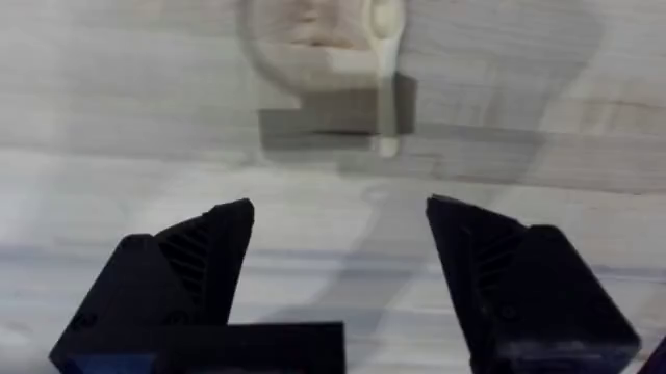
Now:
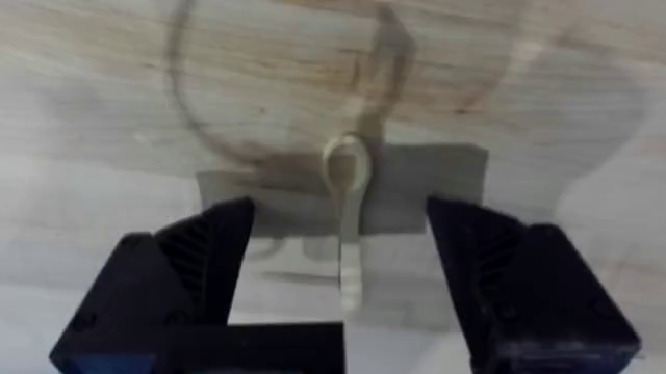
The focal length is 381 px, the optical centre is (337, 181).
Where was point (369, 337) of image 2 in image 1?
[403, 190]
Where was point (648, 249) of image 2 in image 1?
[642, 85]
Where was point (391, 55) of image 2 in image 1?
out of view
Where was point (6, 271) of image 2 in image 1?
[102, 143]
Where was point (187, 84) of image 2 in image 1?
out of view
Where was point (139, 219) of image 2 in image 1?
[210, 84]
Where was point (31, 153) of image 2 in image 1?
[123, 26]
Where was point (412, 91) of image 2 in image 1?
out of view
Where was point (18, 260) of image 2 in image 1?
[111, 131]
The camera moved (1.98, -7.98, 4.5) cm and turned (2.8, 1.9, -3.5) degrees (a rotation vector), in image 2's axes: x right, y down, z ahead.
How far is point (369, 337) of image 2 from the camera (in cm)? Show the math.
Same point in image 1: (403, 190)
Lens distortion: small
With the camera's turn undone = (403, 190) rotated by (-2.8, -1.9, 3.5) degrees = (389, 212)
Parallax in y = 212 - 337 = -125 px
Pixels from centre = 212 - 181 = 31 px
Depth = (focal length * move down - pixels from centre * move ahead) / parallax = (381 * (-7.98) - 31 * 4.5) / (-125) = (-3040.38 - 139.5) / (-125) = -3179.88 / (-125) = 25.4 cm
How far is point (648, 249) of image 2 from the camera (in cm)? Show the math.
Same point in image 1: (642, 85)
Lens distortion: small
With the camera's turn undone = (642, 85) rotated by (-2.8, -1.9, 3.5) degrees = (624, 124)
Parallax in y = 124 - 249 = -125 px
Pixels from centre = 124 - 181 = -57 px
Depth = (focal length * move down - pixels from centre * move ahead) / parallax = (381 * (-7.98) - (-57) * 4.5) / (-125) = (-3040.38 - (-256.5)) / (-125) = -2783.88 / (-125) = 22.3 cm
